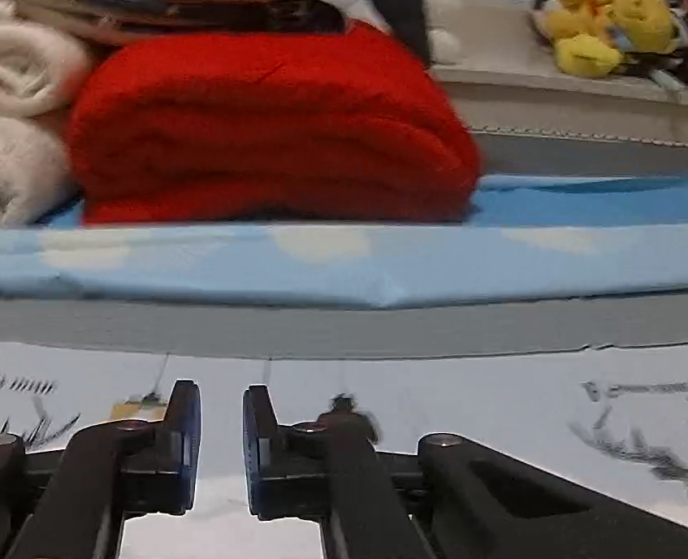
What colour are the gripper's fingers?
Mostly black.
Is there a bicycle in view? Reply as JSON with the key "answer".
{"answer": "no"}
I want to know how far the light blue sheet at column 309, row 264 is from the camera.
approx. 0.708 m
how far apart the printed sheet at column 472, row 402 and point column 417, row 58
approx. 0.640 m
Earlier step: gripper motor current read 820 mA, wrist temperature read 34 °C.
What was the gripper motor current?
The gripper motor current was 820 mA.
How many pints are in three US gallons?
There are 24 US pints in three US gallons.
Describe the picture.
A black two-fingered gripper is over a white printed surface, with a folded red blanket on light blue fabric behind it and some yellow soft-looking items at the upper right.
